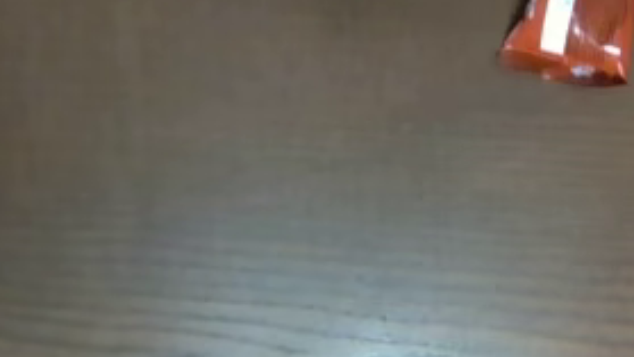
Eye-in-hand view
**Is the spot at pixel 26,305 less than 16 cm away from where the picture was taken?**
No.

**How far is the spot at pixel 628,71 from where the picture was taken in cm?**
27.8 cm.

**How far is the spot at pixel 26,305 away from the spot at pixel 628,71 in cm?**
26.5 cm.

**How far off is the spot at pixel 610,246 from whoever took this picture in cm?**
30.6 cm.

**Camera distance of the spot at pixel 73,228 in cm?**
32.3 cm.

